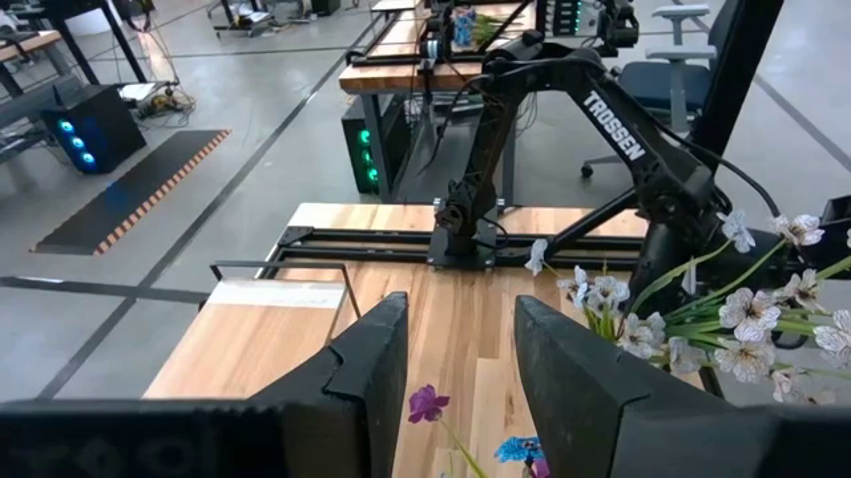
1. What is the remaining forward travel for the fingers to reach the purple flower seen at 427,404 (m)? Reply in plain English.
In the pointing direction, the distance still to close between the jaws and the purple flower seen at 427,404 is 0.189 meters.
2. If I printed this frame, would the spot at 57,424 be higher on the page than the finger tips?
No.
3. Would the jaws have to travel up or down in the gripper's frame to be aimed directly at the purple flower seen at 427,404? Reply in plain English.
In the gripper frame, the vertical direction toward the purple flower seen at 427,404 is down.
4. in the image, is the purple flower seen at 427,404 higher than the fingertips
No.
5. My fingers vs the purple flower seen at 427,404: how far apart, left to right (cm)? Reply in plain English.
Laterally, the purple flower seen at 427,404 lies away from the gripper tips by 1.2 centimeters left.
